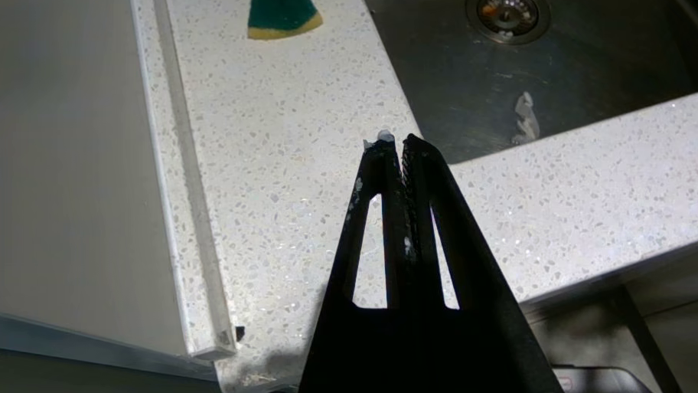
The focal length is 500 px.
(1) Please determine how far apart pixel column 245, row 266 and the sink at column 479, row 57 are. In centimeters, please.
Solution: 46.2 cm
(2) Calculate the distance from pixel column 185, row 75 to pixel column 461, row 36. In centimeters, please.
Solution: 41.5 cm
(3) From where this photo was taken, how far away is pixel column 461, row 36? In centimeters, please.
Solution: 65.6 cm
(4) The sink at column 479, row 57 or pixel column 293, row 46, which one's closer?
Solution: pixel column 293, row 46
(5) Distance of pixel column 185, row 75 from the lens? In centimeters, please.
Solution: 36.8 cm
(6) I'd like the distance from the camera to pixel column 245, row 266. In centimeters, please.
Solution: 32.1 cm
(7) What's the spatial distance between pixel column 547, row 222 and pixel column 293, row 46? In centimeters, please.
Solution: 22.7 cm
